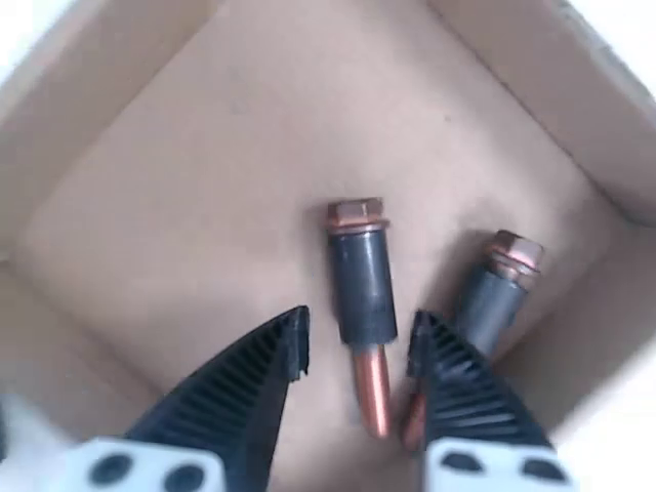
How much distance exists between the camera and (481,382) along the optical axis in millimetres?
96

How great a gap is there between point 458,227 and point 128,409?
118 millimetres

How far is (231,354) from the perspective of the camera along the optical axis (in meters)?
0.107

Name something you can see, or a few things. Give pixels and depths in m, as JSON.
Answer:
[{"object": "black sleeve", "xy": [361, 288], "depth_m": 0.144}, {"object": "cardboard box", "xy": [206, 185], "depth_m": 0.146}]

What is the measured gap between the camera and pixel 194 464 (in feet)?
0.254

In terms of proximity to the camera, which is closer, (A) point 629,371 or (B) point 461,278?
(A) point 629,371

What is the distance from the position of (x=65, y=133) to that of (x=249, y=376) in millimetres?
91

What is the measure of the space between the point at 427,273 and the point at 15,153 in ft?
0.407

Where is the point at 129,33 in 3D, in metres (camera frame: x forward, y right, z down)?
(0.119, -0.053, -0.055)

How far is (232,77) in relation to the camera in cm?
14.2

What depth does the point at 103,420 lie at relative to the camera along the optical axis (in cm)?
13.2

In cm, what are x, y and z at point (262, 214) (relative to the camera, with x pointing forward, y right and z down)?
(14.9, -2.4, -1.0)

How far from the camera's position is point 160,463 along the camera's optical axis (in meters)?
0.076

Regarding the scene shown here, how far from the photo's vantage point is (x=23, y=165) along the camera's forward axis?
130 millimetres

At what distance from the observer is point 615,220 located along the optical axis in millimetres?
154

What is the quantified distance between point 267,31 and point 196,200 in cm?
5.6

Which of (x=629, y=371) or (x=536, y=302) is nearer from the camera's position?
(x=629, y=371)
